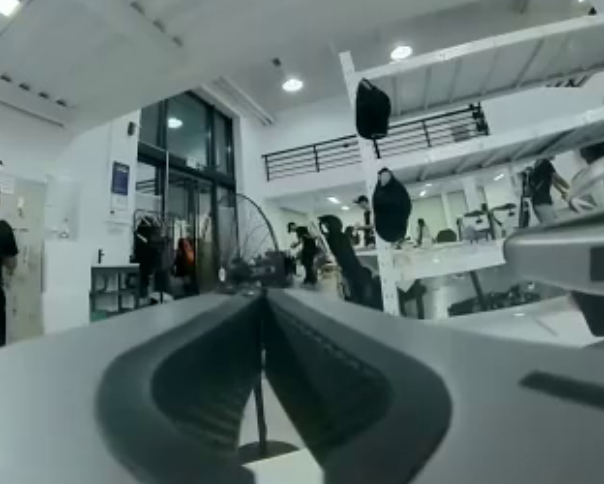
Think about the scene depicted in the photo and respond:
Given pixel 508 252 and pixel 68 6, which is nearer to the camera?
pixel 508 252

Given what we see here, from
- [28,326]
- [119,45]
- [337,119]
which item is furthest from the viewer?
[337,119]

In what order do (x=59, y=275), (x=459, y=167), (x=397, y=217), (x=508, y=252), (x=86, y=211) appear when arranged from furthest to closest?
(x=86, y=211), (x=59, y=275), (x=459, y=167), (x=397, y=217), (x=508, y=252)

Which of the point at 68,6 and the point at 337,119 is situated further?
the point at 337,119

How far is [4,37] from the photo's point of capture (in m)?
1.22

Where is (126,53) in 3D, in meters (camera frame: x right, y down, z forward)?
(-1.521, -1.564, 1.855)

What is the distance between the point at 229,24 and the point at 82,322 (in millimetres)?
3173

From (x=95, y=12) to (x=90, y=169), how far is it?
7.747ft

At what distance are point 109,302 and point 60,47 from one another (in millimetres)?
2972

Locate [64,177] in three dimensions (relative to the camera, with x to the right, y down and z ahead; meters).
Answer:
(-2.718, -0.585, 2.651)

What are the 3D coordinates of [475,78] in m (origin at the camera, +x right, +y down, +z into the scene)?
(0.958, -0.797, 1.284)

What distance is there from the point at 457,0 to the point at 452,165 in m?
1.33

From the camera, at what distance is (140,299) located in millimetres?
3694

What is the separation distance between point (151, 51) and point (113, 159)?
218.9cm

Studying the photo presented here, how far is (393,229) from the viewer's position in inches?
42.22

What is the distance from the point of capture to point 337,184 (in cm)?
721.7

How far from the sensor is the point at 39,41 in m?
1.41

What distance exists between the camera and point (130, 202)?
145.36 inches

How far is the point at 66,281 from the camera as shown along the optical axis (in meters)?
2.40

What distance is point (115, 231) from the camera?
3414 mm

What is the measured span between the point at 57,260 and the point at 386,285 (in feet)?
9.43

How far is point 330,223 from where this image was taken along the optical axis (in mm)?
2318
